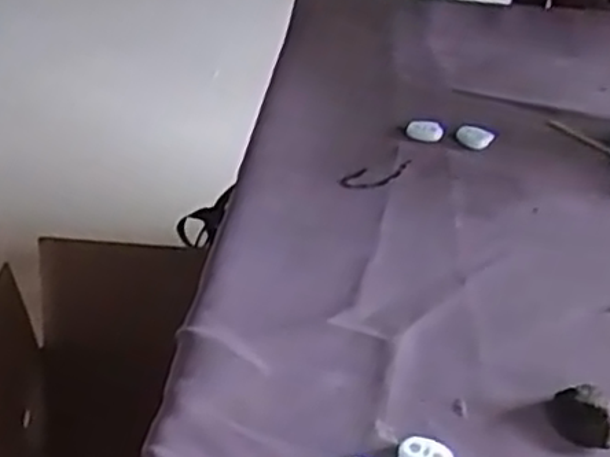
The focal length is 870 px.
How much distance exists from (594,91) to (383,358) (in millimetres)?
302

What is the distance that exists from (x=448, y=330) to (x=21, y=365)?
0.520 metres

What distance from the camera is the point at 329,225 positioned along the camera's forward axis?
49.1 cm

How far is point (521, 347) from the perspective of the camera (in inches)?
16.26

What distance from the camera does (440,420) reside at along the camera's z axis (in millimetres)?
376

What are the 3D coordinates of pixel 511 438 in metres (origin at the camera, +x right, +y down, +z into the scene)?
(0.089, 0.090, 0.368)

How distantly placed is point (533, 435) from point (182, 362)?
16.0 cm

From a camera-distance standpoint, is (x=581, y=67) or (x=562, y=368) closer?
(x=562, y=368)

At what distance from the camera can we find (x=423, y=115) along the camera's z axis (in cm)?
58.3

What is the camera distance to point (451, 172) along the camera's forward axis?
530mm

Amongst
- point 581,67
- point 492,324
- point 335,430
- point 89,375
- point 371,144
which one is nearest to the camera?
point 335,430

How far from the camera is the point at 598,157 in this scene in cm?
54.9

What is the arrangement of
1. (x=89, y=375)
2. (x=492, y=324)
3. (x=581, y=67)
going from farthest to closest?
(x=89, y=375) > (x=581, y=67) > (x=492, y=324)

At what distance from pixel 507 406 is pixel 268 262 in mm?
147

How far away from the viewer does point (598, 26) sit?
69.5 centimetres

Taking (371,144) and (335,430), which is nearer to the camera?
(335,430)

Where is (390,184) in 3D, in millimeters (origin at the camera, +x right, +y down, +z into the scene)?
(51, -25, 522)

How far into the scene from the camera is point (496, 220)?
496 millimetres

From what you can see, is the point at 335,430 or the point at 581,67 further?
the point at 581,67

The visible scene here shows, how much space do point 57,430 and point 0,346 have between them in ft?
0.311

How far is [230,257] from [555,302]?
168 millimetres

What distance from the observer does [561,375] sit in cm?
40.1

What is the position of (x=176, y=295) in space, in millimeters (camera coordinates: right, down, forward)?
(-113, 59, 761)
